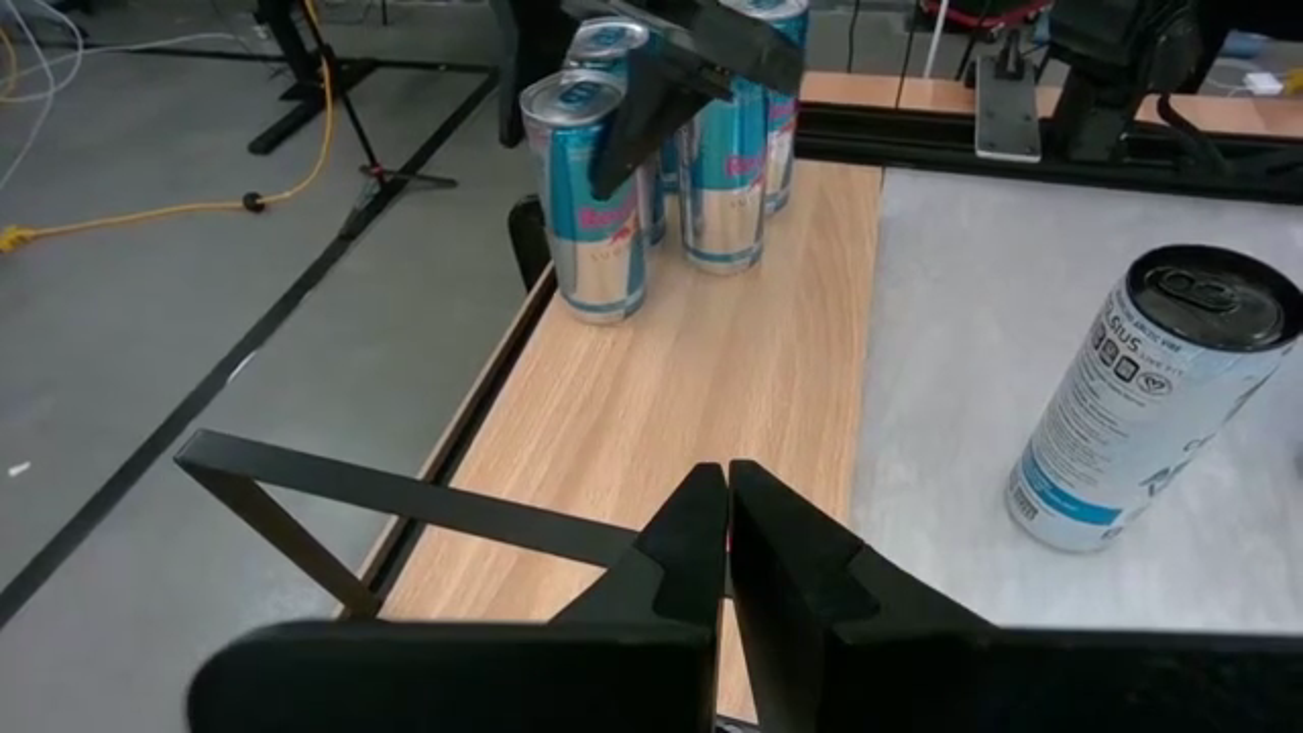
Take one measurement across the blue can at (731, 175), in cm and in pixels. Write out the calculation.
Real size ≈ 4.8 cm
Edges: (680, 177), (763, 175)
Apparent size = √((763 - 680)² + (177 - 175)²) = 83 px
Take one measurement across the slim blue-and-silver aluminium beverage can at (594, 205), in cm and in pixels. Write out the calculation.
Real size ≈ 13.8 cm
Edges: (567, 71), (618, 320)
Apparent size = √((618 - 567)² + (320 - 71)²) = 254 px
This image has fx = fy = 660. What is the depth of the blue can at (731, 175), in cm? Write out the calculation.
Depth = focal length × real size / apparent size = 660 × 4.8 / 83 = 38.2 cm
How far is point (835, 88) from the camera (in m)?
0.65
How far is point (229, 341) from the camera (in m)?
1.74
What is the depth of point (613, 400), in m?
0.36
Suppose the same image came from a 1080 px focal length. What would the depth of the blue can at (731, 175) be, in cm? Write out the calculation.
Depth = focal length × real size / apparent size = 1080 × 4.8 / 83 = 62.5 cm
